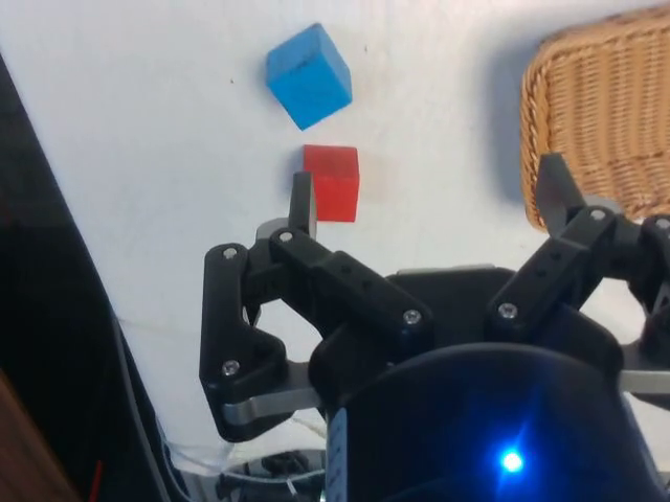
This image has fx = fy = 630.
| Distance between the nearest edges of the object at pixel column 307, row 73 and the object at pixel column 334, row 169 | 5 centimeters |
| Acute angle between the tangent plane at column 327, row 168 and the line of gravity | 2 degrees |
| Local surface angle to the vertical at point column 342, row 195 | 89 degrees |
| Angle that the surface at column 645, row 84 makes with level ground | 3 degrees |
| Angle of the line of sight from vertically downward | 42 degrees |
